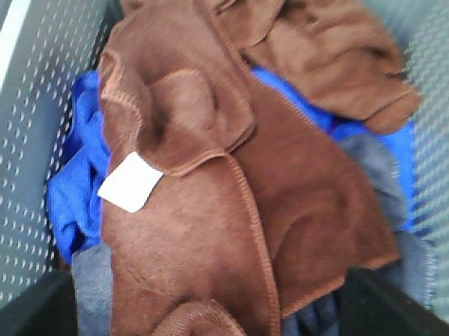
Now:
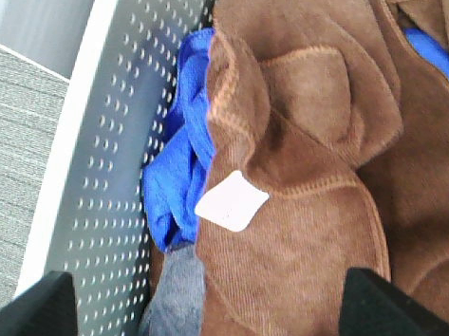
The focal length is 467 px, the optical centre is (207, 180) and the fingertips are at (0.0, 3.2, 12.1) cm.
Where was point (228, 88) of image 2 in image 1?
[117, 75]
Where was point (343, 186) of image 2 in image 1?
[216, 157]
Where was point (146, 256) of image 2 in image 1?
[54, 271]
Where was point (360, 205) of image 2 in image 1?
[231, 176]
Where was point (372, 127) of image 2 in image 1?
[232, 121]
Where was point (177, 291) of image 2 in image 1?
[87, 285]
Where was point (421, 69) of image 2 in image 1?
[264, 90]
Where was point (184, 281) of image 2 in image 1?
[92, 273]
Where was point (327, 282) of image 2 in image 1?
[216, 246]
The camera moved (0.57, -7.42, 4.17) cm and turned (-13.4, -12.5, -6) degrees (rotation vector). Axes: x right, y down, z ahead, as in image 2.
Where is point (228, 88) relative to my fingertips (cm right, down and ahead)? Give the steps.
In image 1: (117, 75)
Lens distortion: small
With the camera's turn undone = (117, 75) rotated by (13.4, 12.5, 6) degrees = (235, -50)
Disparity in y = -50 - 88 = -138 px
Pixels from centre = -50 - 180 = -230 px
Depth = (focal length * move down - pixels from centre * move ahead) / disparity = (467 * (-7.42) - (-230) * 4.17) / (-138) = (-3465.14 - (-959.1)) / (-138) = -2506.04 / (-138) = 18.2 cm
Right of the camera = (x - centre x) * depth / focal length = (228 - 207) * 18.2 / 467 = 0.8 cm
Down from the camera = (y - centre y) * depth / focal length = (88 - 180) * 18.2 / 467 = -3.6 cm
From the fingertips = (right, down, depth) - fingertips = (0.8, -3.6, 18.2) - (0.0, 3.2, 12.1) = (0.8, -6.8, 6.1) cm
Between the fingers? no
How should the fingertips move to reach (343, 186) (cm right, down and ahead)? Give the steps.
In image 1: (216, 157)
Lens distortion: small
With the camera's turn undone = (216, 157) rotated by (13.4, 12.5, 6) degrees = (331, 48)
Disparity in y = 48 - 186 = -138 px
Pixels from centre = 48 - 180 = -132 px
Depth = (focal length * move down - pixels from centre * move ahead) / disparity = (467 * (-7.42) - (-132) * 4.17) / (-138) = (-3465.14 - (-550.44)) / (-138) = -2914.7 / (-138) = 21.1 cm
Right of the camera = (x - centre x) * depth / focal length = (343 - 207) * 21.1 / 467 = 6.1 cm
Down from the camera = (y - centre y) * depth / focal length = (186 - 180) * 21.1 / 467 = 0.3 cm
From the fingertips = (right, down, depth) - fingertips = (6.1, 0.3, 21.1) - (0.0, 3.2, 12.1) = (6.1, -2.9, 9.0) cm
Between the fingers? no
